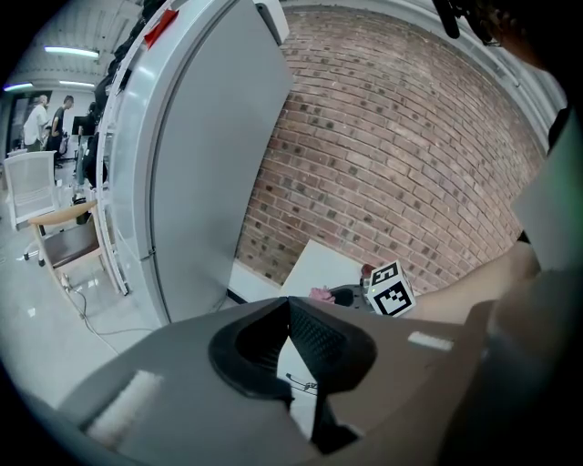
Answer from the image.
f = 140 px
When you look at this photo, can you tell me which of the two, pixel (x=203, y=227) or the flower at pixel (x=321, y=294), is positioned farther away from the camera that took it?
pixel (x=203, y=227)
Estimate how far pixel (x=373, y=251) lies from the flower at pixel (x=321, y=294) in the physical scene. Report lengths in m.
about 0.544 metres
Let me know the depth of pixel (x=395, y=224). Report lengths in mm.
about 593 millimetres
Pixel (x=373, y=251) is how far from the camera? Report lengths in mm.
about 662 millimetres
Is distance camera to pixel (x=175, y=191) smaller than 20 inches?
yes
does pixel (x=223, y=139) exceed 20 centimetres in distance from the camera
yes
